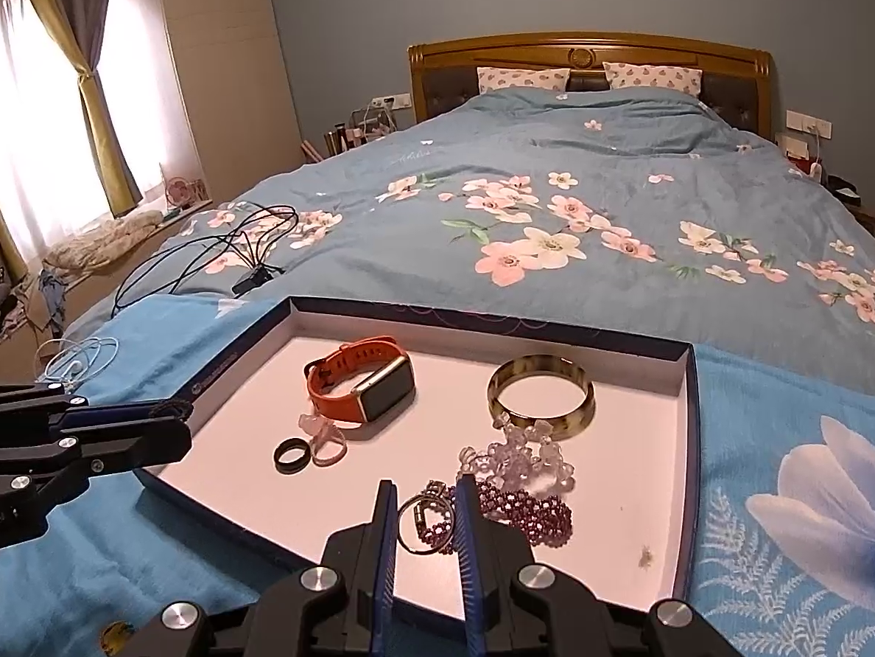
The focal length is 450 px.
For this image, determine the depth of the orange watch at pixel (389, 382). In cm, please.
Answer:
26.6
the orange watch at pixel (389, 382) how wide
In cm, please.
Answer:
6.2
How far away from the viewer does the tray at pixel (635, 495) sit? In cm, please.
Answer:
19.7
